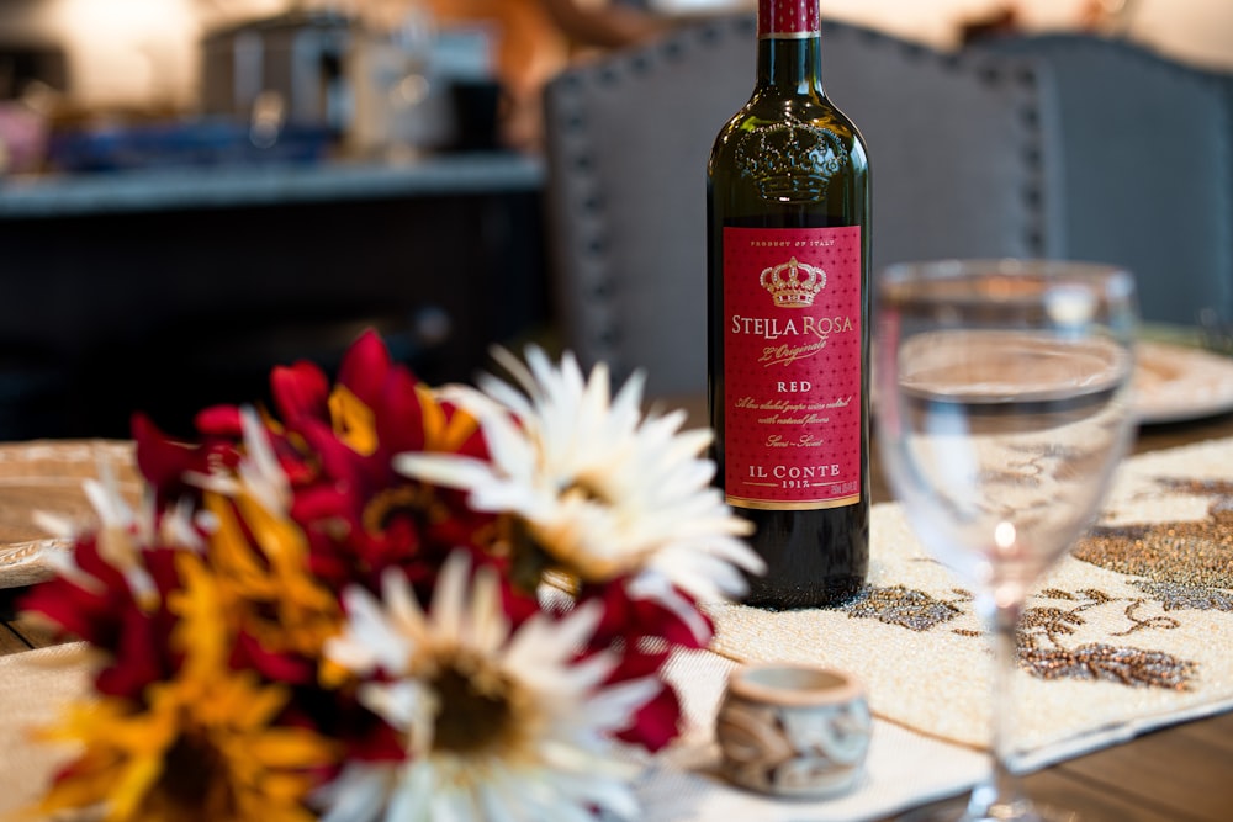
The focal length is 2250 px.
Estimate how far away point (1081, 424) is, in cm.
82.7
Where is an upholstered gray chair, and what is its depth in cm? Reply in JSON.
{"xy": [671, 133], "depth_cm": 181.7}
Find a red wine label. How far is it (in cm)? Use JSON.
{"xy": [793, 366], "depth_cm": 105.8}
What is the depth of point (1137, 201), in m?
2.488
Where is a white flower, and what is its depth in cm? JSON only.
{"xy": [597, 478], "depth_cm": 83.6}
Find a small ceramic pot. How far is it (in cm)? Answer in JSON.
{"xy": [793, 730], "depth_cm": 85.8}
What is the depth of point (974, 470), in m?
0.833
